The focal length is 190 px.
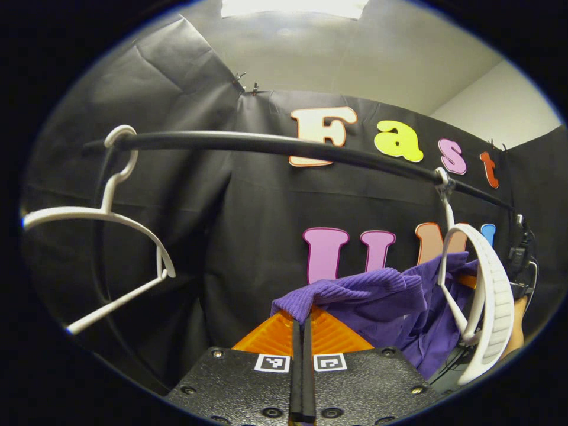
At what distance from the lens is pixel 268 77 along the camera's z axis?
1.605 metres

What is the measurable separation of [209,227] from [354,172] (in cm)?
52.6

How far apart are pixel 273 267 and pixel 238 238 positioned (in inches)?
5.80

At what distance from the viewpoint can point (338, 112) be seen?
665 mm

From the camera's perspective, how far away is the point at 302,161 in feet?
2.115

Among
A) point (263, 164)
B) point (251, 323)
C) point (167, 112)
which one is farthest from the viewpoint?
point (263, 164)

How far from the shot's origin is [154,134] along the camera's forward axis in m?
0.119

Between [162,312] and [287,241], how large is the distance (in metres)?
0.457

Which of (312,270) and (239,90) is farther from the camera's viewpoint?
(239,90)

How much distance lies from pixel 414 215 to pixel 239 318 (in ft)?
2.355

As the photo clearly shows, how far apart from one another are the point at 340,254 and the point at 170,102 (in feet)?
2.394

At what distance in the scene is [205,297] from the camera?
53.7 cm

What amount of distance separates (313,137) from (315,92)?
395 mm

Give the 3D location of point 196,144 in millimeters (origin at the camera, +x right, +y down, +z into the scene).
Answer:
(-71, -61, 129)

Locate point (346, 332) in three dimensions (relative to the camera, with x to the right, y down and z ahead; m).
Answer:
(0.035, 0.081, 0.086)

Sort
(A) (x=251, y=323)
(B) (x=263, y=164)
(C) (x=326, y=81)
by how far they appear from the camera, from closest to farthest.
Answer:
(A) (x=251, y=323), (B) (x=263, y=164), (C) (x=326, y=81)

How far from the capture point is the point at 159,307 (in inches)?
13.58

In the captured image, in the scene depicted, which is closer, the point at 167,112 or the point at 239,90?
the point at 167,112

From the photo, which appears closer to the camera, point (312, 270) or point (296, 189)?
point (312, 270)

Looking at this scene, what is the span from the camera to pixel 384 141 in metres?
0.634

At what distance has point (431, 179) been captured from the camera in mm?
165

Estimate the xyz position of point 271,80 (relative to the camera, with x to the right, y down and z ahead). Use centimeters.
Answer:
(-19.3, -171.4, 164.3)

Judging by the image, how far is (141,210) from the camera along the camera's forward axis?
0.314m
